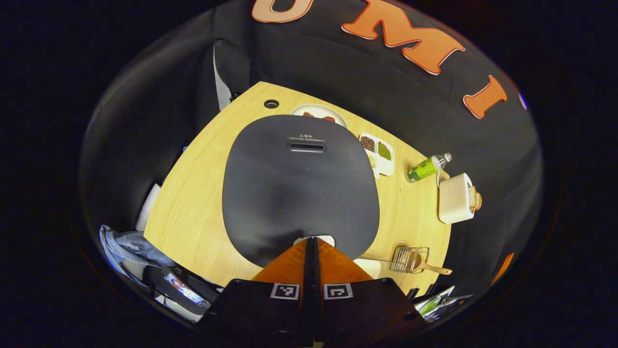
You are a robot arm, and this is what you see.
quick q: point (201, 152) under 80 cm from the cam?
Yes.
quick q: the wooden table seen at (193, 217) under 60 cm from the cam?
Yes.
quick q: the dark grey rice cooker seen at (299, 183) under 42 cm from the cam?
Yes.
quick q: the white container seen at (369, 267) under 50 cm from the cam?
Yes.
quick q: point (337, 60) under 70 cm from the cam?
Yes.
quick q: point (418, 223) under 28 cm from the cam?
No.
